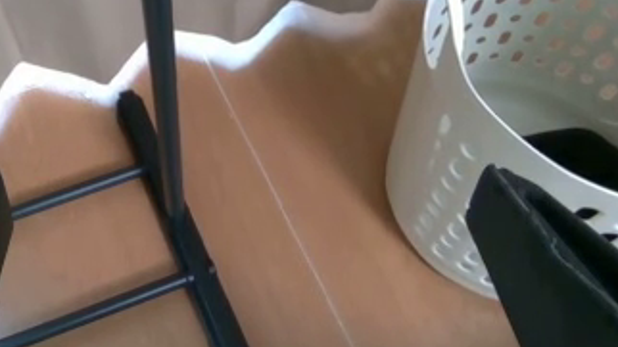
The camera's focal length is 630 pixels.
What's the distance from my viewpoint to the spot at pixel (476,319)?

Roughly 78.5 centimeters

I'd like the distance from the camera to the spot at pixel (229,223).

Roughly 79.9 centimeters

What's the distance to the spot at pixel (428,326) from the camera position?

Roughly 77.0 centimeters

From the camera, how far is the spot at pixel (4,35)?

Roughly 75.8 centimeters

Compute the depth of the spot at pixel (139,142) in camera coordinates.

Roughly 80.6 centimeters

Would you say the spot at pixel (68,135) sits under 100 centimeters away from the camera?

Yes

